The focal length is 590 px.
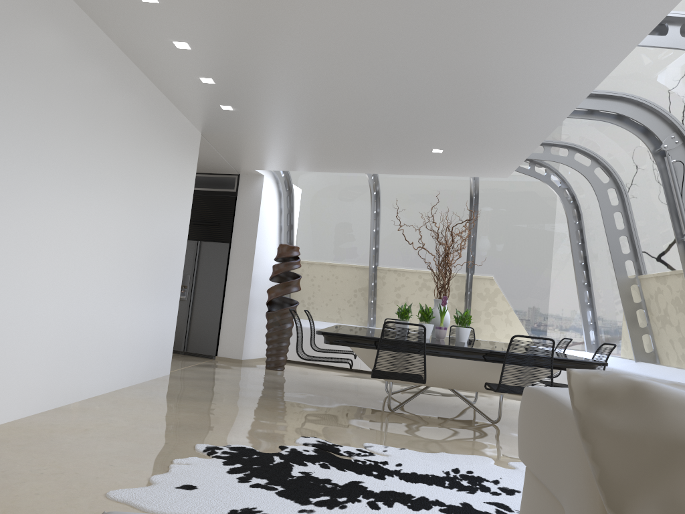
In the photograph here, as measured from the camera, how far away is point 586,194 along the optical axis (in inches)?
321

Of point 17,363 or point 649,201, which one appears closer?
point 17,363

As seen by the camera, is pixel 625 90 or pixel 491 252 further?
pixel 491 252

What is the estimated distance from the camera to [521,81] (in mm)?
4704

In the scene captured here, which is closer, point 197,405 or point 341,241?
point 197,405

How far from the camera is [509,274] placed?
914 cm

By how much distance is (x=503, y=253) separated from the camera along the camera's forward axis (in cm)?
912

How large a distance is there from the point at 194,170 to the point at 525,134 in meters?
3.79

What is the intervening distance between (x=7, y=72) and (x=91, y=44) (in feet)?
3.47

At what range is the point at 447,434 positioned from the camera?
507 cm

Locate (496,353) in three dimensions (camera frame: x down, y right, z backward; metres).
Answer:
(0.81, 1.29, -5.00)

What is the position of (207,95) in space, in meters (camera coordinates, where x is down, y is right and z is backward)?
(-1.58, -1.32, -5.81)

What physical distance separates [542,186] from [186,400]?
232 inches

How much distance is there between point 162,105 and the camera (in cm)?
593

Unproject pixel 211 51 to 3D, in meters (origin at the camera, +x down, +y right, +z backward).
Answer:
(-1.65, -1.06, -4.77)

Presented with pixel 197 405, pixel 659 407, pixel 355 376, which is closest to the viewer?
pixel 659 407

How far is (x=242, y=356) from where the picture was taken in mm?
8954

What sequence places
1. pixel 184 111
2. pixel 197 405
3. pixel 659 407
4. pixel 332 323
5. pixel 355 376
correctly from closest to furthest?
1. pixel 659 407
2. pixel 197 405
3. pixel 184 111
4. pixel 355 376
5. pixel 332 323

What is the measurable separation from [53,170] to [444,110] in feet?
11.1

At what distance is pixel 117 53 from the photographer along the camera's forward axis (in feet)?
16.0

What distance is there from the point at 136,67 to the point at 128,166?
0.87 meters

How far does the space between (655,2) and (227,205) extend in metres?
6.96

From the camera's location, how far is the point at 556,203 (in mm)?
8727
